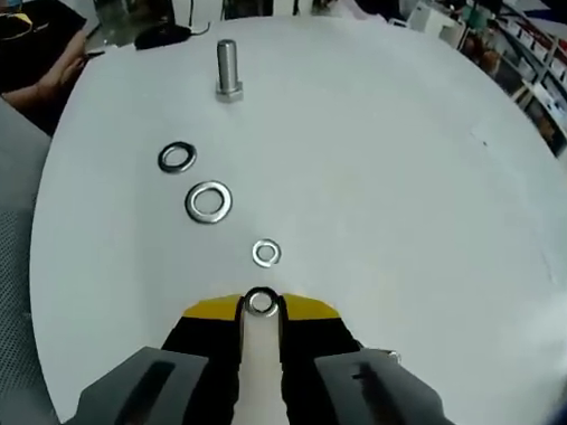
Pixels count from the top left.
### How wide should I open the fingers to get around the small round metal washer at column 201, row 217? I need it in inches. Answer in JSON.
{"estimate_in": 1.4}

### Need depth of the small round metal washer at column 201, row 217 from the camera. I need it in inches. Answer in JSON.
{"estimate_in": 6.8}

